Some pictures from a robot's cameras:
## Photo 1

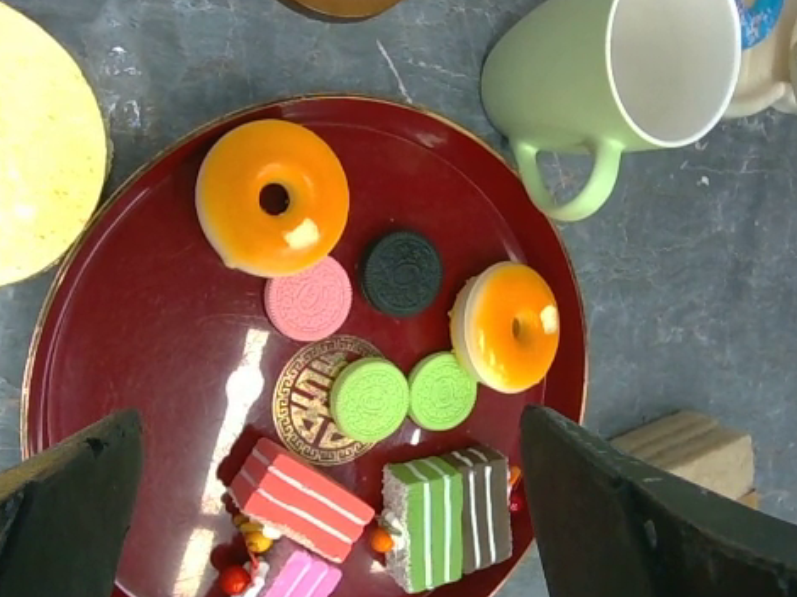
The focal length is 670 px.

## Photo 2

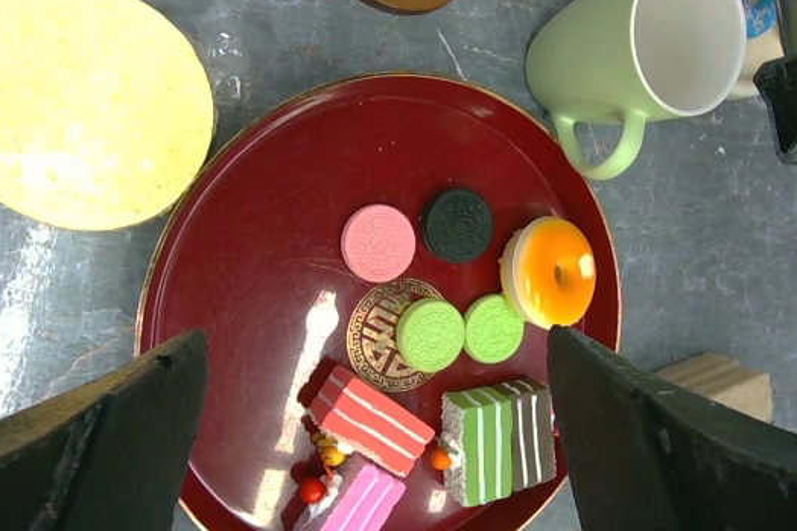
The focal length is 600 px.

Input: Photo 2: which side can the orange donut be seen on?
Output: right
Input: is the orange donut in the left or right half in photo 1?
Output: left
